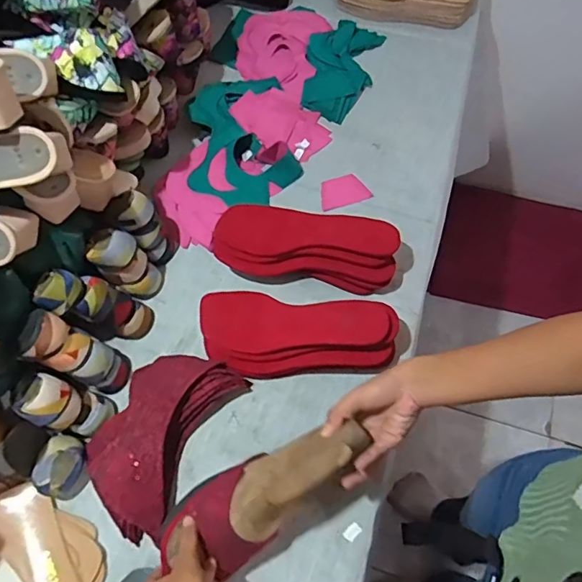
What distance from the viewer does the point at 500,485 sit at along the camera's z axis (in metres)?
0.61

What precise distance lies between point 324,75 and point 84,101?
41.9cm

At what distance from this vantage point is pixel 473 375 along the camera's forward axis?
0.51 meters

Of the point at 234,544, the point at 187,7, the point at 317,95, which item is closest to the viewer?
the point at 234,544

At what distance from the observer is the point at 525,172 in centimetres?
141.1

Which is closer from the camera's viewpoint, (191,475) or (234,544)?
(234,544)

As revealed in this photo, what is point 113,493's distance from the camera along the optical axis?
24.14 inches

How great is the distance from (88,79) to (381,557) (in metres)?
1.20

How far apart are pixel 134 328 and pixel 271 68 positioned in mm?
511

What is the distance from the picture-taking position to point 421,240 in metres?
0.74

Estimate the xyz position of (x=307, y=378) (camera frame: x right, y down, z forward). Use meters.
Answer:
(0.023, 0.109, 0.679)

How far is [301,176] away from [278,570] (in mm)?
521

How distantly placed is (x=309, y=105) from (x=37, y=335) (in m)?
0.54

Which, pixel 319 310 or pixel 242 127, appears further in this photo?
pixel 242 127

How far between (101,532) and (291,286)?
36.7 cm

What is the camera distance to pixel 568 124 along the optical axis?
1.10 m

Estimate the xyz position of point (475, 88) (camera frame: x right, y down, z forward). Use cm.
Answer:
(44.8, -49.1, 114.6)

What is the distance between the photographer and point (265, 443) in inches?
26.34

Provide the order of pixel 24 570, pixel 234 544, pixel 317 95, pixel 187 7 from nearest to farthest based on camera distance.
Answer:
pixel 234 544 < pixel 24 570 < pixel 187 7 < pixel 317 95

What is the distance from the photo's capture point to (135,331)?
714 millimetres

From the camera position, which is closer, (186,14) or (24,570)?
(24,570)

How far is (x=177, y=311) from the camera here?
0.73 metres

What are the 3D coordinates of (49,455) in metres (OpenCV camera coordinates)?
(-0.275, 0.183, 0.630)
